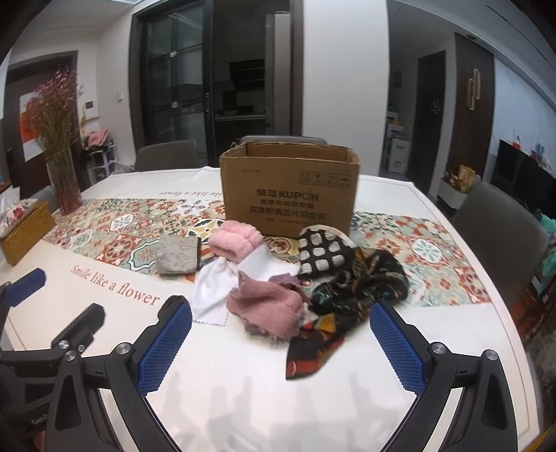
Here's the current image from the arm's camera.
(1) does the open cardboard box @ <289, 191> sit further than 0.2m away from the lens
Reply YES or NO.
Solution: YES
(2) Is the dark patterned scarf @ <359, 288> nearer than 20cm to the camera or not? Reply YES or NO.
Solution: NO
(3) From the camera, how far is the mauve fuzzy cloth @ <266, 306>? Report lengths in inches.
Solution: The camera is 9.6in from the mauve fuzzy cloth @ <266, 306>.
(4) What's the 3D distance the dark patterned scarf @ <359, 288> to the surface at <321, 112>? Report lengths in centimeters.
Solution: Best guess: 143.8cm.
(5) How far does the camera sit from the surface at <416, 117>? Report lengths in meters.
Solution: I'd say 2.729m.
